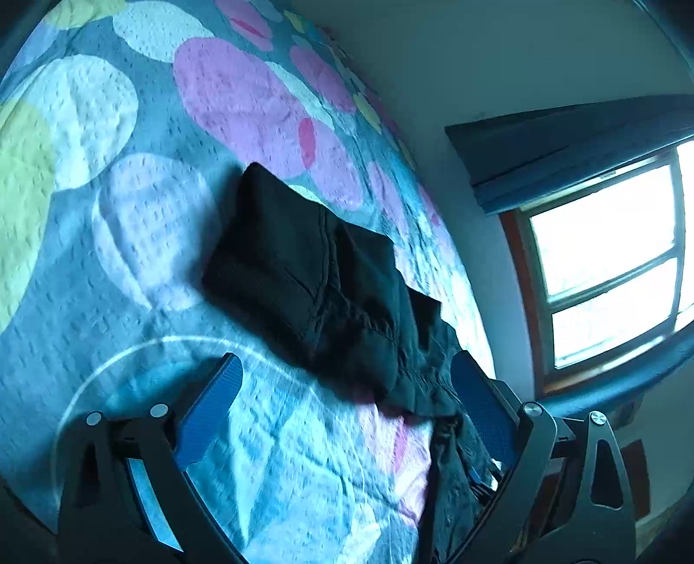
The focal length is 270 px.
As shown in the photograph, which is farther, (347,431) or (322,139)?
(322,139)

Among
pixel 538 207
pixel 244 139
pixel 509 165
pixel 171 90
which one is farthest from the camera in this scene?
pixel 538 207

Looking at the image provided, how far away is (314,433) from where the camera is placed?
0.422 ft

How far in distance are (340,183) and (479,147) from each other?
67.3 cm

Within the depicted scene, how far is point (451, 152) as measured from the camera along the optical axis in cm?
80.6

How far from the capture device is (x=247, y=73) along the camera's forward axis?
0.185m

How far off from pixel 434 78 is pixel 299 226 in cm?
91.7

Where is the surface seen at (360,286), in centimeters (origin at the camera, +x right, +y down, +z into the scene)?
(0.9, 0.3, 17.9)

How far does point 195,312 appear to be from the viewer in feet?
0.335

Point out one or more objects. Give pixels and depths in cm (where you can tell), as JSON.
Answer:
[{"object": "bright window", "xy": [607, 260]}, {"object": "folded black garment", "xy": [304, 278], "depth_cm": 14.8}, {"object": "blue curtain", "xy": [564, 143]}]

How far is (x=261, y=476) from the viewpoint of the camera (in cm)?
9.2

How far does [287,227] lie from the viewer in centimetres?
15.0

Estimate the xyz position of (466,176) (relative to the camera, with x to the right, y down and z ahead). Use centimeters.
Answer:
(42.2, -37.4, 82.8)

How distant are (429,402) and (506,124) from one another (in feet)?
2.846

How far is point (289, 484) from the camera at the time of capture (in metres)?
0.100

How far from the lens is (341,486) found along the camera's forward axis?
0.415ft

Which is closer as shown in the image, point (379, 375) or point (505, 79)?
point (379, 375)

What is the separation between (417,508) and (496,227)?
3.096 ft
